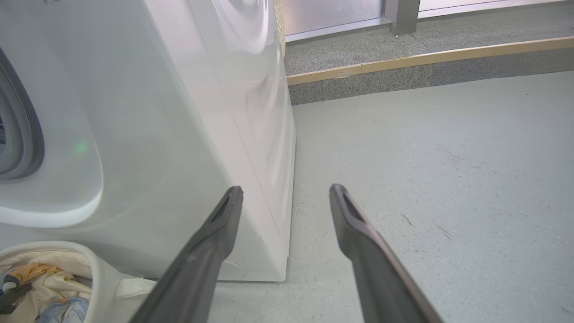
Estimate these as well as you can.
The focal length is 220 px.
Let me know the depth of the wooden strip located at (426, 58). Tell me briefly.
Answer:
Maybe 714 millimeters.
closer to camera: the white washing machine located at (188, 111) or point (453, 280)? Tell me briefly.
Answer:
I'd say the white washing machine located at (188, 111).
How far does point (358, 58) lie from the point of view of this shot? Tell me briefly.
Answer:
777 millimeters or so.
which of point (463, 265) and point (201, 122) does the camera see from farther away
Tell me briefly.
Answer:
Looks like point (463, 265).
